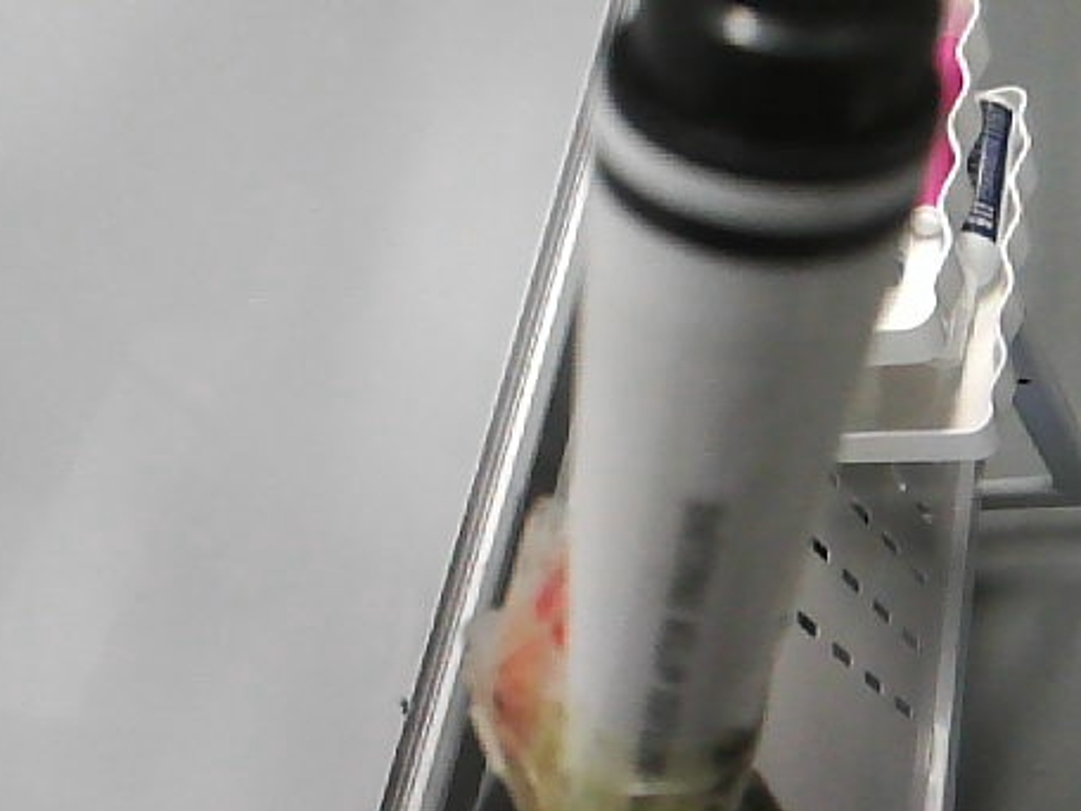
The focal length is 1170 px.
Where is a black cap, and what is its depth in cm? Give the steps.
Position in the image: (757, 88)
Edges: (610, 91), (937, 91)
Span in the image = 937 - 610 = 327 px
Real span ≈ 1.5 cm
Distance from the camera = focal length · real span / span in the image = 1170 · 1.5 / 327 = 5.4 cm
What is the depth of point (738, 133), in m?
0.050
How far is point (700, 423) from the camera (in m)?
0.060
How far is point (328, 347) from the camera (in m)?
0.292
